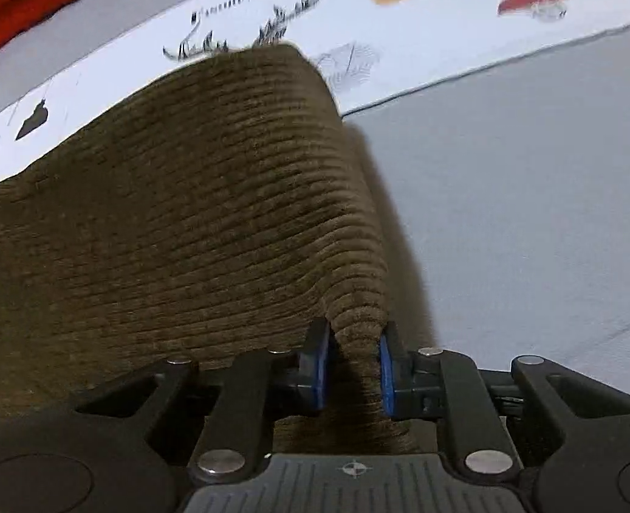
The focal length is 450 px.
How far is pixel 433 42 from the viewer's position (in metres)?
0.320

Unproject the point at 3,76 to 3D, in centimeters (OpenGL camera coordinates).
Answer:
(-59.6, 32.1, -66.1)

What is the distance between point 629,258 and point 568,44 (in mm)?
183

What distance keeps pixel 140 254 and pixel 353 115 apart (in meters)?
0.180

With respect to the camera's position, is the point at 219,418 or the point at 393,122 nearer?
the point at 219,418

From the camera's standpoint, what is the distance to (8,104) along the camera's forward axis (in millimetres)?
571

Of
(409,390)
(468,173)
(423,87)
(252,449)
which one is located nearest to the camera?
(252,449)

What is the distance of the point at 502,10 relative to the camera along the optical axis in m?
0.318

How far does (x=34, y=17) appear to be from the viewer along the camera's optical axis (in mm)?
740

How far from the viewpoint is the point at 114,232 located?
19.7 cm

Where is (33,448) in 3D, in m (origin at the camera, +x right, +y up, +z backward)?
(-0.045, -0.031, -0.058)

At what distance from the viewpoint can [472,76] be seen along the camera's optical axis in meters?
0.288

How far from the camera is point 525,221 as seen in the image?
225 millimetres

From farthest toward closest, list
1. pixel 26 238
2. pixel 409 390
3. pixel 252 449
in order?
pixel 26 238, pixel 409 390, pixel 252 449

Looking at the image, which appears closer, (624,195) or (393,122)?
(624,195)

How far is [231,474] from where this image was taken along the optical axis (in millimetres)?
59

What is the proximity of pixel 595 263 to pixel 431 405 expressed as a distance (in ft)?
0.532

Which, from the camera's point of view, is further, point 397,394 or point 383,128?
point 383,128

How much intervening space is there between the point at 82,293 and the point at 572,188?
0.265 metres

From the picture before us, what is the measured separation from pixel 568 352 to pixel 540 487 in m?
0.162

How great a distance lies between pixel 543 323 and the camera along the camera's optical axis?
19.8cm

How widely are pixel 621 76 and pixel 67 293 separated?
1.209ft

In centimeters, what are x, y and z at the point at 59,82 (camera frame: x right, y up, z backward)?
(-35.9, 23.1, -52.7)
